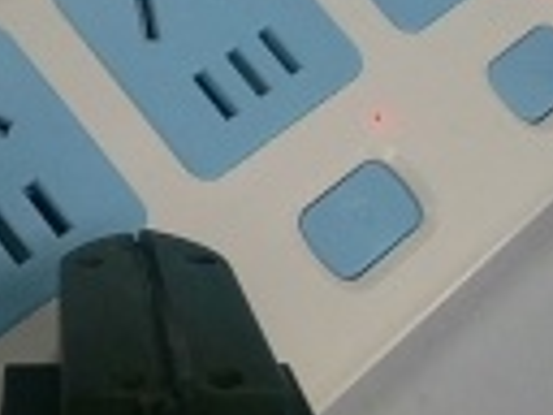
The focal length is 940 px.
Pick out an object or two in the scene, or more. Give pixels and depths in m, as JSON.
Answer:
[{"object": "power strip", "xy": [105, 105], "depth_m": 0.122}]

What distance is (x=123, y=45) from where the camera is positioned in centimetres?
12.6

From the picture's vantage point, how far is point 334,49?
0.14 m

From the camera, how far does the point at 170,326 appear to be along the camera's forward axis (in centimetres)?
8.4

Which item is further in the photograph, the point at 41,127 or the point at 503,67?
the point at 503,67

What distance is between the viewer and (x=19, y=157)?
0.374 feet

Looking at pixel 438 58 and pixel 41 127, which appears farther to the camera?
pixel 438 58

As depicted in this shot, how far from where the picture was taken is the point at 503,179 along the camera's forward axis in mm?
148

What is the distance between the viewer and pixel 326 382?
12.5cm

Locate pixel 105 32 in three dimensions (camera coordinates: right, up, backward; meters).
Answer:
(-0.023, 0.024, -0.126)

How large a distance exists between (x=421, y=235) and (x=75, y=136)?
0.166 feet

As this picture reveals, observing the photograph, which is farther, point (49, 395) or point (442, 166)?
point (442, 166)

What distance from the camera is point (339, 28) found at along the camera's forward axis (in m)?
0.14

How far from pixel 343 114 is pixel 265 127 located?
1.3cm

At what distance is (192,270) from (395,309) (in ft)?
0.15

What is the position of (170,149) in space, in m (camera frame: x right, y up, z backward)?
(-0.014, 0.008, -0.124)

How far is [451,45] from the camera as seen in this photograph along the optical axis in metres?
0.15
